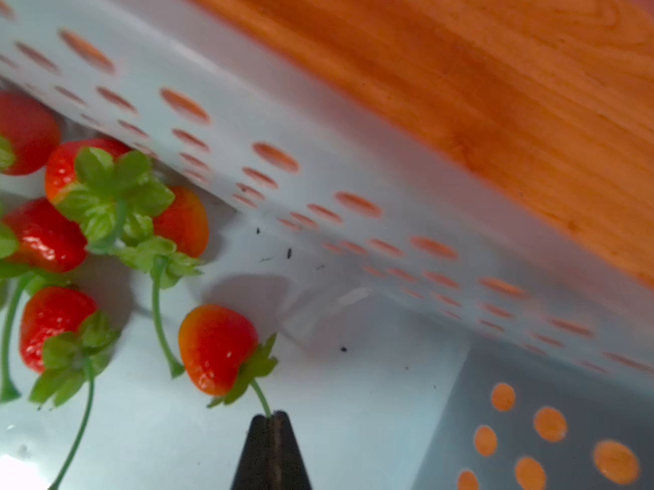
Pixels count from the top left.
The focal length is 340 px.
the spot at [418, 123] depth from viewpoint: 14.0 cm
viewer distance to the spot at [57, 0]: 3.6 cm
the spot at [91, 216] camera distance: 8.5 cm
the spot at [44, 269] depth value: 8.7 cm
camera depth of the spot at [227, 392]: 10.8 cm
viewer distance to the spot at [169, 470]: 10.9 cm
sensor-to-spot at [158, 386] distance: 10.7 cm
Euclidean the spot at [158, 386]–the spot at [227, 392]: 2.4 cm
